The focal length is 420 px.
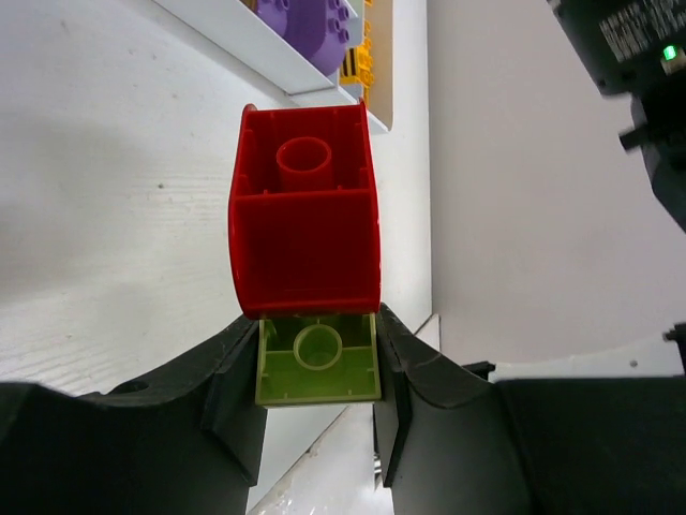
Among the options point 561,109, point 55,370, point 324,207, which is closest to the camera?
point 324,207

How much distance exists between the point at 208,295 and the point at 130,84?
115 mm

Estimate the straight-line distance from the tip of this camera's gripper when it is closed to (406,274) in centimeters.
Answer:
50.2

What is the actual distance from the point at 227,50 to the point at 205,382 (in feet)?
0.76

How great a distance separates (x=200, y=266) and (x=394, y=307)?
15.04 inches

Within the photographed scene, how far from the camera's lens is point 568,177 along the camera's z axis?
72.7 cm

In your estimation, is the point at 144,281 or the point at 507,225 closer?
the point at 144,281

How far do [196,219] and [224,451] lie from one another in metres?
0.17

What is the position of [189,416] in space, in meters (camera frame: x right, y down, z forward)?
(-0.024, 0.024, 0.064)

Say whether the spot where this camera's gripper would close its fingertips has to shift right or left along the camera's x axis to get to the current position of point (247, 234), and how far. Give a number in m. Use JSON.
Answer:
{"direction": "left", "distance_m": 0.017}

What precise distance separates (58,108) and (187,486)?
0.533 feet

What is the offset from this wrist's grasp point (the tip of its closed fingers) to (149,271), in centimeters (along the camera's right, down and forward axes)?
(-9.0, -1.2, 5.5)

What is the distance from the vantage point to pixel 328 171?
10.2 cm

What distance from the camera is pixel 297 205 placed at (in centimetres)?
9.4

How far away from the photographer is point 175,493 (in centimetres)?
6.3

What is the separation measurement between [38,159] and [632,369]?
0.45 m

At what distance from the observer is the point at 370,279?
4.21 inches

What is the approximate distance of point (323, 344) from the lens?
0.12 m

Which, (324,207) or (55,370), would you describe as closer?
(324,207)

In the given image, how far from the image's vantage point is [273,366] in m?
0.11

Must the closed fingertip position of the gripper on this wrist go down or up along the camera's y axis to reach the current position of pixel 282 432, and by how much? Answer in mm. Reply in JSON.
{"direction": "down", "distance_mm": 113}

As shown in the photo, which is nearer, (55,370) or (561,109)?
(55,370)

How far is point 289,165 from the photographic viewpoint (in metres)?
0.11

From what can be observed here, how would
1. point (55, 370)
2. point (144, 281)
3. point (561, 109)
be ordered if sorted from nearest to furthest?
point (55, 370), point (144, 281), point (561, 109)

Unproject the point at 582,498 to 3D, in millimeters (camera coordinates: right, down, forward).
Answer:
(17, 16, 29)

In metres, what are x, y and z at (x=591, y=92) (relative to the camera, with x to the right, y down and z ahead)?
(0.414, -0.287, 0.698)

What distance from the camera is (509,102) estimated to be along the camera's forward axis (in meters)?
0.75
